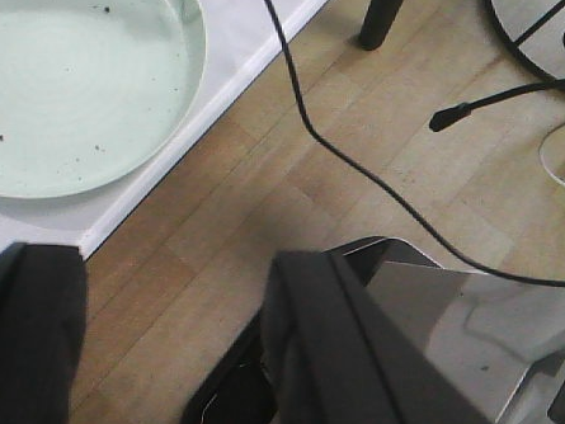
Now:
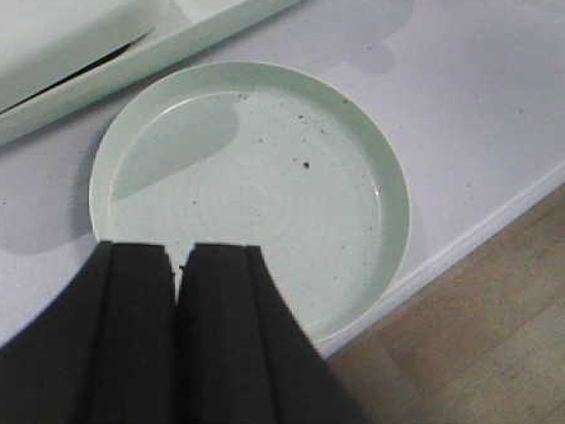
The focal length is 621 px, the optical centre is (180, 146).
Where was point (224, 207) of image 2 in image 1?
[31, 69]
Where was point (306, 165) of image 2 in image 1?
[107, 10]
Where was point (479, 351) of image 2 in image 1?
[380, 166]
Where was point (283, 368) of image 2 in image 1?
on the gripper
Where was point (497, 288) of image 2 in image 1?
[387, 106]
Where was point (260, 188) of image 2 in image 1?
[65, 42]
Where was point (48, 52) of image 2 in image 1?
out of view
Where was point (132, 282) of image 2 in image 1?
on the gripper
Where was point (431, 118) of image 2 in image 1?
out of view
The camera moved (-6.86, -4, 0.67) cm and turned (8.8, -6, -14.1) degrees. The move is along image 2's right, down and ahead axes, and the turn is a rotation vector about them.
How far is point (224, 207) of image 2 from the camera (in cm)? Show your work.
In image 1: (31, 69)
Lens distortion: small
Corrected for the turn = (31, 69) rotated by (-8.8, 6, 14.1) degrees = (110, 139)
Parallax in x = 110 - 224 = -114 px
Pixels from centre = 110 - 180 = -70 px
Depth = (focal length * move right - pixels from centre * move ahead) / parallax = (621 * (-6.86) - (-70) * 0.67) / (-114) = (-4260.06 - (-46.9)) / (-114) = -4213.16 / (-114) = 37.0 cm
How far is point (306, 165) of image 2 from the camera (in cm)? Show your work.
In image 1: (107, 10)
Lens distortion: small
Corrected for the turn = (107, 10) rotated by (-8.8, 6, 14.1) degrees = (196, 102)
Parallax in x = 196 - 306 = -110 px
Pixels from centre = 196 - 180 = 16 px
Depth = (focal length * move right - pixels from centre * move ahead) / parallax = (621 * (-6.86) - 16 * 0.67) / (-110) = (-4260.06 - 10.72) / (-110) = -4270.78 / (-110) = 38.8 cm
